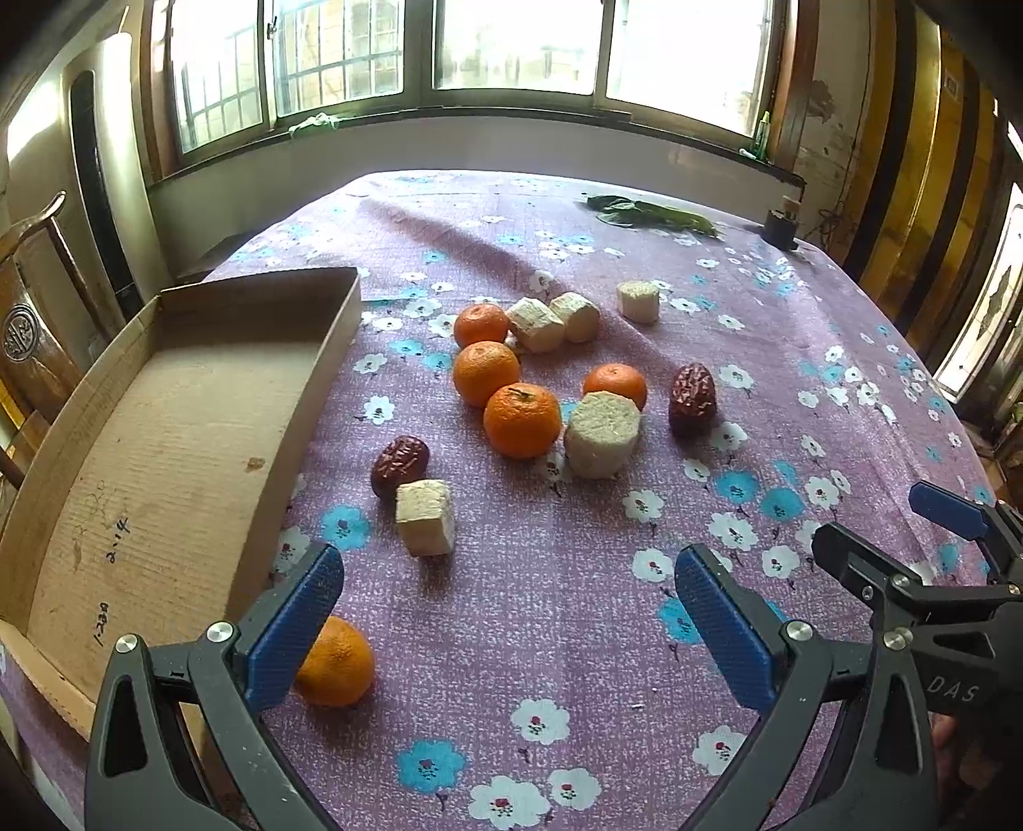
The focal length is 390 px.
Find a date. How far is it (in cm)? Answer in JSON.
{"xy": [399, 458], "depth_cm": 16.5}
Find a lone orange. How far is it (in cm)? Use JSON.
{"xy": [334, 663], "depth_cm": 10.1}
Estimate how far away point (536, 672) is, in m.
0.124
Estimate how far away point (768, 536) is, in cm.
16.2
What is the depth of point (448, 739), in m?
0.105
